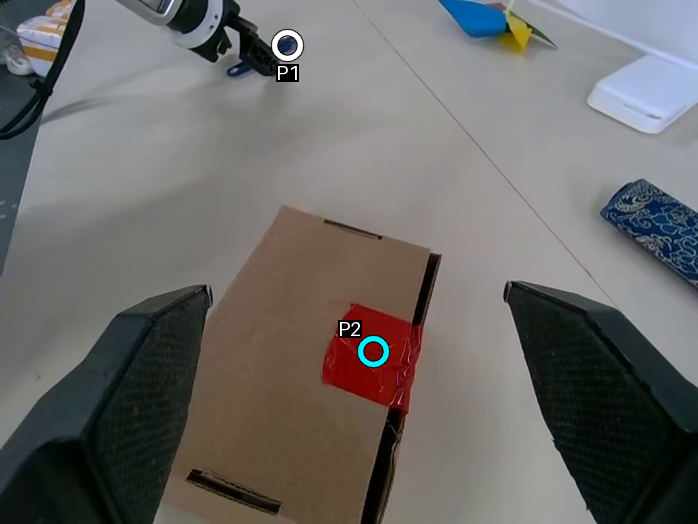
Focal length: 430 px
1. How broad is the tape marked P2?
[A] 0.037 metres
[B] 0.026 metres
A
